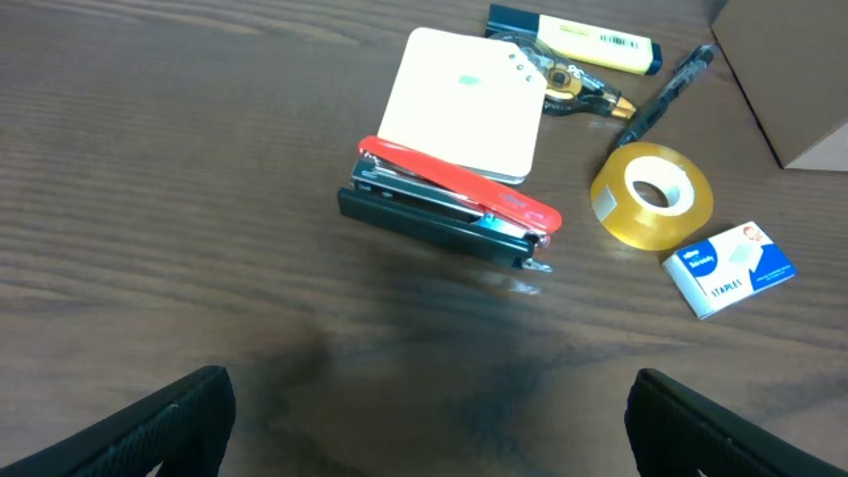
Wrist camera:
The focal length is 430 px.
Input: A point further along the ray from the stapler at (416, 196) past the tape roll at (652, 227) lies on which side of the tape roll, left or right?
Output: right
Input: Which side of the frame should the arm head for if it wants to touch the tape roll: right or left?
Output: right
